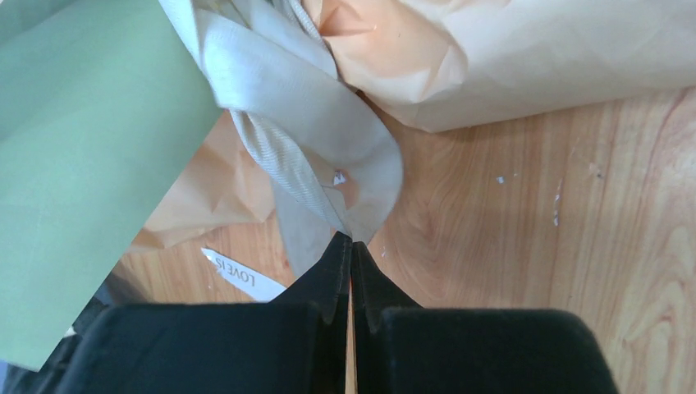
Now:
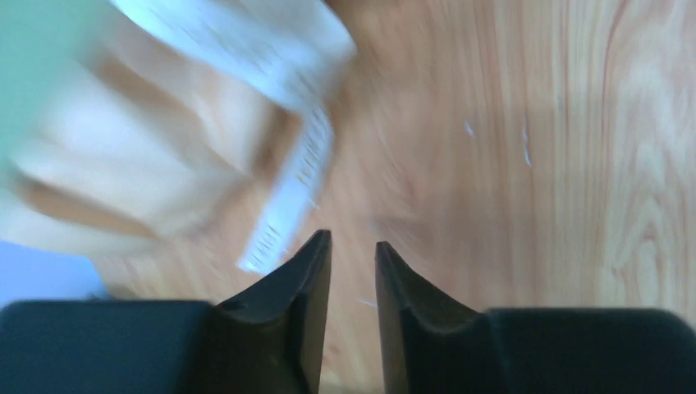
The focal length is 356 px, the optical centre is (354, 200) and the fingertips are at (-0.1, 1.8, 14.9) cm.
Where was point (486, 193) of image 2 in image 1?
[506, 244]
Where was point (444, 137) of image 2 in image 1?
[474, 182]
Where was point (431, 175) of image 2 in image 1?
[452, 214]
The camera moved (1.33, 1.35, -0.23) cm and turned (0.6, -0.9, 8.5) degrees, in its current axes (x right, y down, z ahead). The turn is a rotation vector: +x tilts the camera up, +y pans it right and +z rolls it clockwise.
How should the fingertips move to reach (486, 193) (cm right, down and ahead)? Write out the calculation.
Same point in image 1: (506, 244)
Lens distortion: small
With the camera's turn undone = (506, 244) rotated by (-0.6, 0.9, -8.5) degrees = (518, 225)
Shift in x = 518 - 486 = 32 px
Pixels from centre = 518 - 354 = 164 px
Depth = (focal length * move right - pixels from centre * move ahead) / shift = (356 * 1.33 - 164 * (-0.23)) / 32 = (473.48 - (-37.72)) / 32 = 511.2 / 32 = 16.0 cm
Right of the camera = (x - centre x) * depth / focal length = (486 - 354) * 16.0 / 356 = 5.9 cm
Down from the camera = (y - centre y) * depth / focal length = (193 - 200) * 16.0 / 356 = -0.3 cm
From the fingertips = (right, down, depth) - fingertips = (5.9, -0.3, 16.0) - (-0.1, 1.8, 14.9) = (6.0, -2.1, 1.1) cm
Would closing now pinch that exact spot? no
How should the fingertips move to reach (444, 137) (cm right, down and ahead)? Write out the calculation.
Same point in image 1: (474, 182)
Lens distortion: small
With the camera's turn undone = (474, 182) rotated by (-0.6, 0.9, -8.5) degrees = (476, 168)
Shift in x = 476 - 444 = 32 px
Pixels from centre = 476 - 354 = 122 px
Depth = (focal length * move right - pixels from centre * move ahead) / shift = (356 * 1.33 - 122 * (-0.23)) / 32 = (473.48 - (-28.06)) / 32 = 501.54 / 32 = 15.7 cm
Right of the camera = (x - centre x) * depth / focal length = (444 - 354) * 15.7 / 356 = 4.0 cm
Down from the camera = (y - centre y) * depth / focal length = (137 - 200) * 15.7 / 356 = -2.8 cm
From the fingertips = (right, down, depth) - fingertips = (4.0, -2.8, 15.7) - (-0.1, 1.8, 14.9) = (4.1, -4.6, 0.8) cm
Would closing now pinch that exact spot? no
